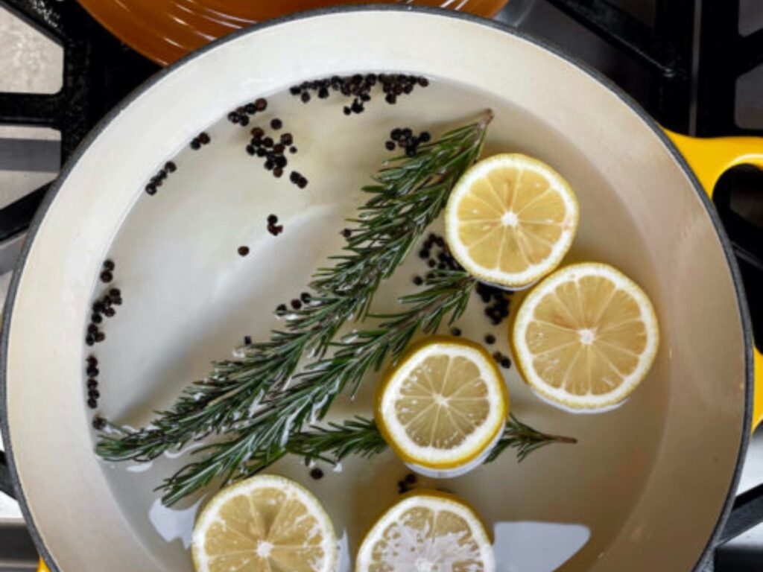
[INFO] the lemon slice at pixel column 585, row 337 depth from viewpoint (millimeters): 555
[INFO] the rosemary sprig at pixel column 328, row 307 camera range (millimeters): 554
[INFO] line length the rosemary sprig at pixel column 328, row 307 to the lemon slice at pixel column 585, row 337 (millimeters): 103
